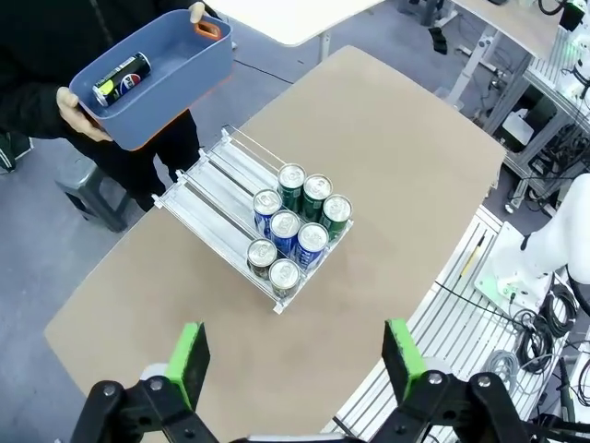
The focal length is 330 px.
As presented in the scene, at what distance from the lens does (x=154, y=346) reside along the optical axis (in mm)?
609

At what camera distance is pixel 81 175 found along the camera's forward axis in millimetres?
1271

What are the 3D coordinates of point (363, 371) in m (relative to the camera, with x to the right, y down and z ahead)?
(0.134, 0.297, 0.611)

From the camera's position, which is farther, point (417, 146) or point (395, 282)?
point (417, 146)

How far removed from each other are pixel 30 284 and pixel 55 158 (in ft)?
2.811

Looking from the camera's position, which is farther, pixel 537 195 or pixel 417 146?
pixel 537 195

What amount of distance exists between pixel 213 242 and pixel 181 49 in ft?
1.376

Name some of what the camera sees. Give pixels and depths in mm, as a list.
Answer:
- dispenser (207, 185): 738 mm

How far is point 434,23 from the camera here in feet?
7.821

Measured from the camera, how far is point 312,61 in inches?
83.59

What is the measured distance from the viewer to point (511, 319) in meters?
0.759

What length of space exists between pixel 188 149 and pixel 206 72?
2.115ft

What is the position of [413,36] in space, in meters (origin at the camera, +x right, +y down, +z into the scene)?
(0.964, -1.541, 2.322)

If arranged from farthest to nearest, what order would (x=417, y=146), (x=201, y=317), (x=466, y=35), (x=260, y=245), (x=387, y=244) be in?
1. (x=466, y=35)
2. (x=417, y=146)
3. (x=387, y=244)
4. (x=201, y=317)
5. (x=260, y=245)

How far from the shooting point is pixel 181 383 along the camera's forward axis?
0.110m

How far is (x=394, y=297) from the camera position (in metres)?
0.667

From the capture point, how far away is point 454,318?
78.3 centimetres

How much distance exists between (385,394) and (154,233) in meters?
0.665
